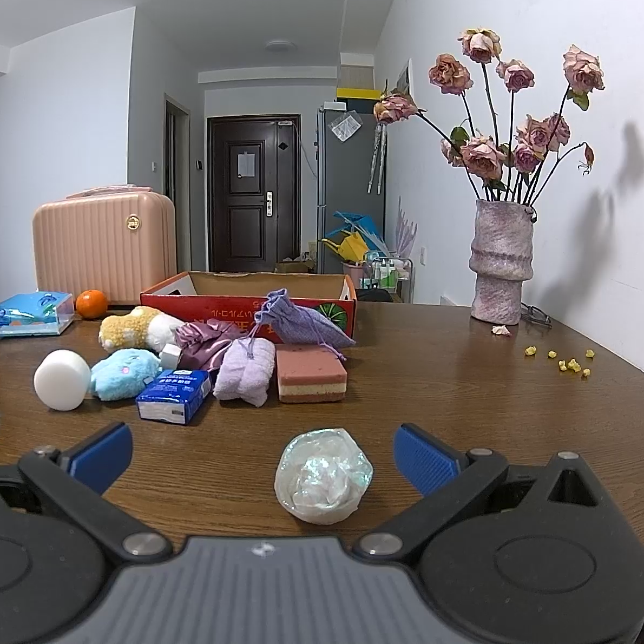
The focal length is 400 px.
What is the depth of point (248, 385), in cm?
40.3
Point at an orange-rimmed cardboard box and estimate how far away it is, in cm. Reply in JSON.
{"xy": [216, 303], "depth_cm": 59.1}
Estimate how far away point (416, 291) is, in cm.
211.4
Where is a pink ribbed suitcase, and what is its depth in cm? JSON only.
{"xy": [108, 239], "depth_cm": 75.6}
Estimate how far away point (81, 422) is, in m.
0.371
